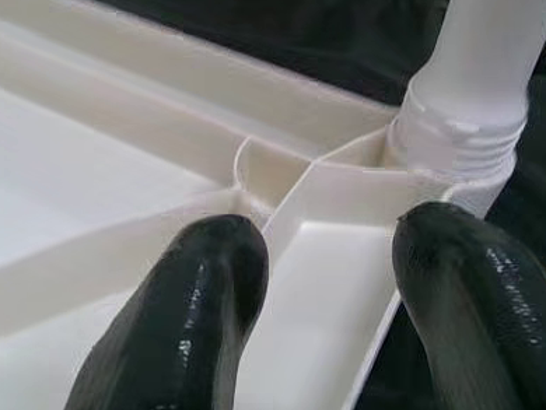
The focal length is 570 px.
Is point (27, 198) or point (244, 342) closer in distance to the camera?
point (244, 342)

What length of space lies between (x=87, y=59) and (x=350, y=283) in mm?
186

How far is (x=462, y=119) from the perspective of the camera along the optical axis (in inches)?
8.11

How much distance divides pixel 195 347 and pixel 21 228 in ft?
0.599

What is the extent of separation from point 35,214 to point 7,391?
76 mm

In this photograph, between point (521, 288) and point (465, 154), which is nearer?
point (521, 288)

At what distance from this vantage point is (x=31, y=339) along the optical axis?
0.189 m

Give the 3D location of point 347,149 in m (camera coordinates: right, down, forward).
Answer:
(0.032, -0.024, 0.241)

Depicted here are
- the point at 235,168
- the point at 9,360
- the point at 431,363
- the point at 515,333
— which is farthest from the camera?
the point at 235,168

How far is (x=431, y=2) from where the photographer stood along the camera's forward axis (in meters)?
0.416

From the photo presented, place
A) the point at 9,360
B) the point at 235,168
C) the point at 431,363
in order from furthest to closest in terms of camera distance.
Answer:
the point at 235,168
the point at 9,360
the point at 431,363

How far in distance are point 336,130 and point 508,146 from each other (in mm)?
80

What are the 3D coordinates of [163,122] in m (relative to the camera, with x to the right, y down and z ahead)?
(-0.050, -0.038, 0.257)

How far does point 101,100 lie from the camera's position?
26.7 centimetres

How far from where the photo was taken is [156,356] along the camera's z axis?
62 mm

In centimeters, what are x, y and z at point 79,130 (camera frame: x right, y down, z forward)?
(-9.2, -3.5, 26.8)

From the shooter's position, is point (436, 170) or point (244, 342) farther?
point (436, 170)

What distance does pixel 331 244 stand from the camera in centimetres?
22.8

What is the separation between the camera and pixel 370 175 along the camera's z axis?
0.750 ft

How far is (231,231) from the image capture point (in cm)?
9.0

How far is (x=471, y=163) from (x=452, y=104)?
27 millimetres

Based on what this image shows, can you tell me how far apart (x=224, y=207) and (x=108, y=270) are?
5.3 centimetres

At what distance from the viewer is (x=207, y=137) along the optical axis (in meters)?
0.250
